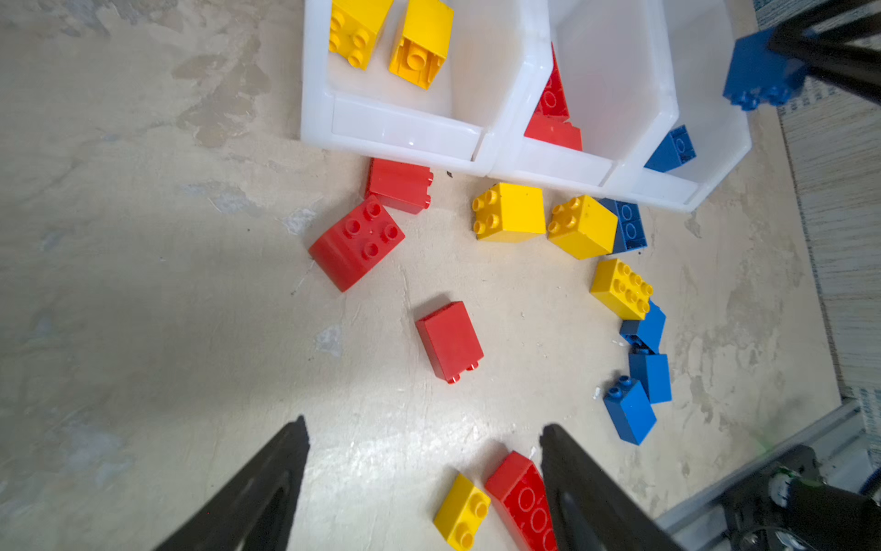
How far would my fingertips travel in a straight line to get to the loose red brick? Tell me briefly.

About 10.1 centimetres straight-line.

